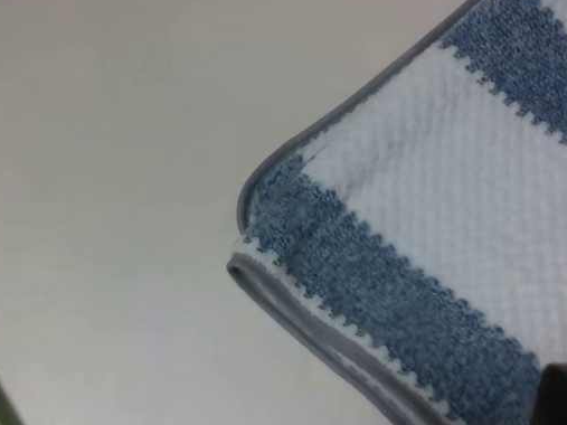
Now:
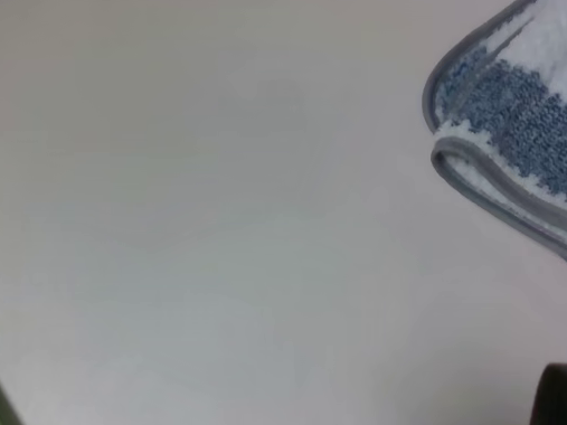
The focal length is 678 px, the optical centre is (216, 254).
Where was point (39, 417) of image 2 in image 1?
[39, 416]
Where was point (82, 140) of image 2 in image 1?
[81, 140]
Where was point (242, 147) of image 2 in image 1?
[241, 147]
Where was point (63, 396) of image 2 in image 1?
[63, 395]
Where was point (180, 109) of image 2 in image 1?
[180, 109]
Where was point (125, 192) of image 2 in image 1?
[125, 193]
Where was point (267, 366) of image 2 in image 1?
[266, 365]
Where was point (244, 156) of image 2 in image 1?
[243, 156]
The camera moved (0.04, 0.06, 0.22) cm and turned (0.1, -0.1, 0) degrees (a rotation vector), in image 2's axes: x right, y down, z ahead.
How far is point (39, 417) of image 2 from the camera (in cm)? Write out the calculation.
Match in image 1: (39, 416)
Lens distortion: small
Without the rotation = (39, 416) rotated by (-0.1, 0.1, 0) degrees = (40, 417)
Parallax in x = 40 - 39 = 1 px, too small to triangulate
Depth ~ 35.9 cm
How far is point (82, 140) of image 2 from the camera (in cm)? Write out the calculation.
Match in image 1: (81, 140)
Lens distortion: small
Without the rotation = (81, 140) rotated by (-0.1, 0.1, 0) degrees = (82, 141)
Parallax in y = 141 - 140 = 1 px, too small to triangulate
Depth ~ 40.9 cm
